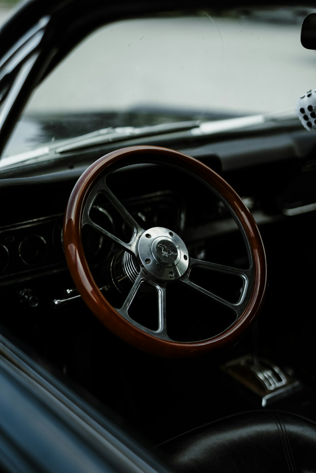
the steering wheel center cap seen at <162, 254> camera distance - 1.20 meters
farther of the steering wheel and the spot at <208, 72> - the spot at <208, 72>
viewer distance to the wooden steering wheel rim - 1.12 meters
